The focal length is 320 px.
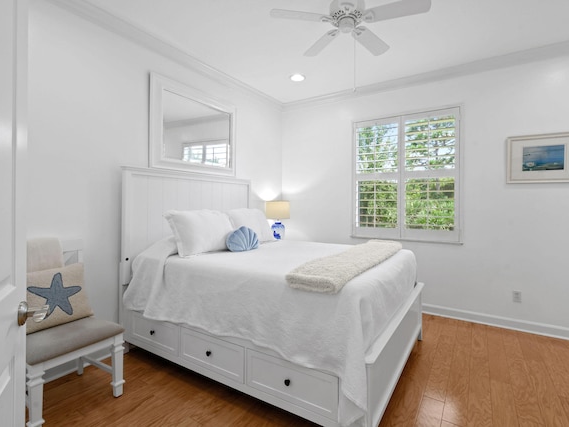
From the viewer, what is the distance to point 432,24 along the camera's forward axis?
2.57 meters

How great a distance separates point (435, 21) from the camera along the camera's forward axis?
8.30ft

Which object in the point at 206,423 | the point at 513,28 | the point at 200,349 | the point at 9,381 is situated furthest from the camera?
the point at 513,28

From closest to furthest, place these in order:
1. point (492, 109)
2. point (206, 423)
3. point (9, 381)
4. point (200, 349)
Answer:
point (9, 381) → point (206, 423) → point (200, 349) → point (492, 109)

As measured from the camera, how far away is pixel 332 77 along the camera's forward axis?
3647mm

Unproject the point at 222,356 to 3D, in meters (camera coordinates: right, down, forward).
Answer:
(-0.40, 0.92, 2.07)

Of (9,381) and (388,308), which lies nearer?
(9,381)

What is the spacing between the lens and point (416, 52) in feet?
10.0

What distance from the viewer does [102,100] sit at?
8.43 feet

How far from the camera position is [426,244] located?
3.61 meters

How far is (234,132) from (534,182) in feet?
10.4

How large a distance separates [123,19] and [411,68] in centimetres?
275

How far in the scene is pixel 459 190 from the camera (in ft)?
11.2

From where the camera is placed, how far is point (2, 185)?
0.71 meters

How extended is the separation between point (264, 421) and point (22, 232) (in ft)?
5.28

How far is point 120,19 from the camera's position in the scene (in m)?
2.59

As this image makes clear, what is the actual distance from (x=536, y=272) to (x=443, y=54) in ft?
7.48

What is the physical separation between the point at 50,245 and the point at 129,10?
1828 mm

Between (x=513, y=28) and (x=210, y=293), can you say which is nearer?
(x=210, y=293)

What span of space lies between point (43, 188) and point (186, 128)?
4.63 ft

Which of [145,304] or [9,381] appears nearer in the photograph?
[9,381]

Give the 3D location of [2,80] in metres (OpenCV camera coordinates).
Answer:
(-0.59, -0.28, 0.69)

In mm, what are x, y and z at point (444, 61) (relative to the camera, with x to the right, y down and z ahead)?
(1621, -1540, 3234)
